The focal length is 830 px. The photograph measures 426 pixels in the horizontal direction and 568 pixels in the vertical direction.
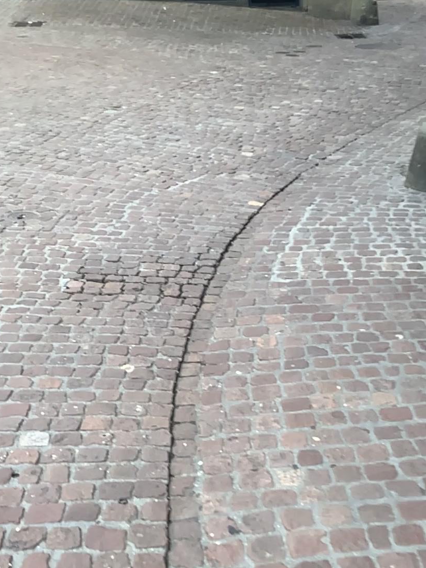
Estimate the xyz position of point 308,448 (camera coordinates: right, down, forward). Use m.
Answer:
(0.30, 0.52, 2.57)

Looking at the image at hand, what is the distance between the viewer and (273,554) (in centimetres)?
214

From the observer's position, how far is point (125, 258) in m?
4.29

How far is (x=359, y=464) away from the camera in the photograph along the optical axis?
8.11 ft

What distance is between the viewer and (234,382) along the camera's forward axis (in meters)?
3.02

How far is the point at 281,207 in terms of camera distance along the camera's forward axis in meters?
5.03

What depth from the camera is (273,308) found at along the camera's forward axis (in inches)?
143

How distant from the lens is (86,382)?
10.0 feet

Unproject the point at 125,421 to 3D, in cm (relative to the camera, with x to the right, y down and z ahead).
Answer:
(-30, 47, 280)

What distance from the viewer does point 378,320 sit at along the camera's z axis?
3.44 metres

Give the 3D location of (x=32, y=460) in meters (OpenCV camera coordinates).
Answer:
(-0.57, 0.55, 2.57)

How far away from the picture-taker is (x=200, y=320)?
356 centimetres
